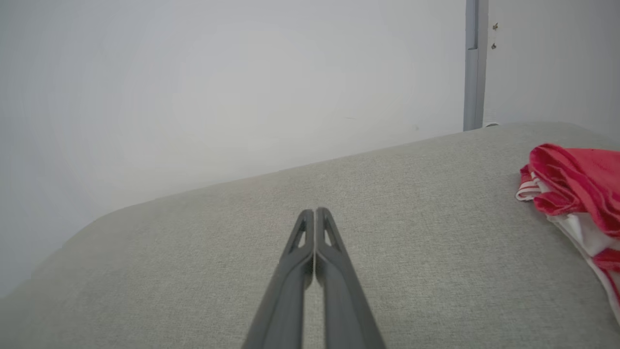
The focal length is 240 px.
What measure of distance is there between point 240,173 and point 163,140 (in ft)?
0.759

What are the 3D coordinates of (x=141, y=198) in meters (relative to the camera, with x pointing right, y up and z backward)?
(-0.548, -0.085, -0.770)

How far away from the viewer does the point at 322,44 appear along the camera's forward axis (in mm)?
510

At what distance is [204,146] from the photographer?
664 mm

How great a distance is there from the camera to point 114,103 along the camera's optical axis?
610 millimetres

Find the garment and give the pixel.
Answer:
(576, 189)

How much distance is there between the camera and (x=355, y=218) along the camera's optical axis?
28.2cm

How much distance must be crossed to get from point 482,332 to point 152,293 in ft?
1.111

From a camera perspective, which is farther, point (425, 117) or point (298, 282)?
point (425, 117)

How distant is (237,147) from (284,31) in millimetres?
314

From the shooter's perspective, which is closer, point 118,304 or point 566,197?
point 566,197

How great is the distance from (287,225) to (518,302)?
23.1 cm

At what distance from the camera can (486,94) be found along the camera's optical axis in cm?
54.1

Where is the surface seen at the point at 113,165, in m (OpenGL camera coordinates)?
(-0.599, 0.023, -0.713)

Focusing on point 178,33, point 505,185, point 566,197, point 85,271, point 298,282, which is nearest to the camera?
point 298,282

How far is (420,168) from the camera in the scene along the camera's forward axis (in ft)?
1.087

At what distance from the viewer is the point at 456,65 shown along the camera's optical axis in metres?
0.513

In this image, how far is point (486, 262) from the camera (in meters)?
0.196
